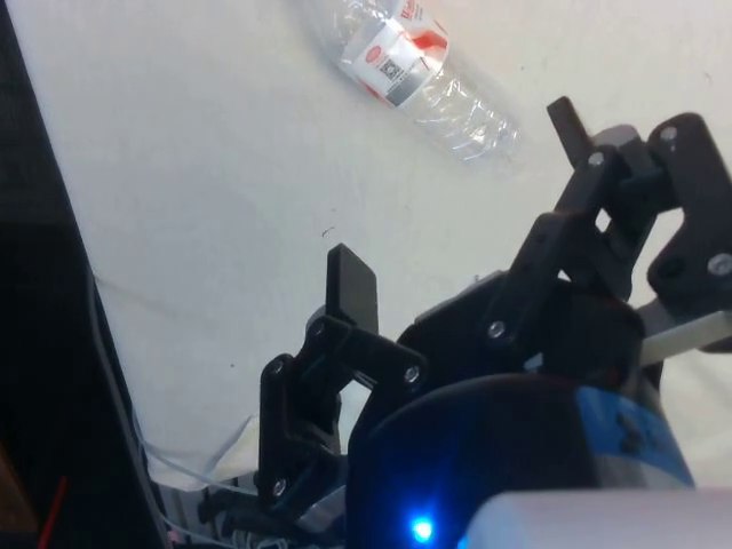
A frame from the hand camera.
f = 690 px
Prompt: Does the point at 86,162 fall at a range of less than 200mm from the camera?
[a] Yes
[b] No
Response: b

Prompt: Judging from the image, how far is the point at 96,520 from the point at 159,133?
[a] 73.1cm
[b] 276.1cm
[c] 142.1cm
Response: a

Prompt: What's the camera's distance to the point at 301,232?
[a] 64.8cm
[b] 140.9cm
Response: a

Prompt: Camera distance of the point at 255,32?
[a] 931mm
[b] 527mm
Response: b

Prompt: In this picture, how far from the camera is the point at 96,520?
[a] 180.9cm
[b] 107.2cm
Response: b

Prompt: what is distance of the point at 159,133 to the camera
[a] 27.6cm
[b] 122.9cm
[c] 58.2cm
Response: c

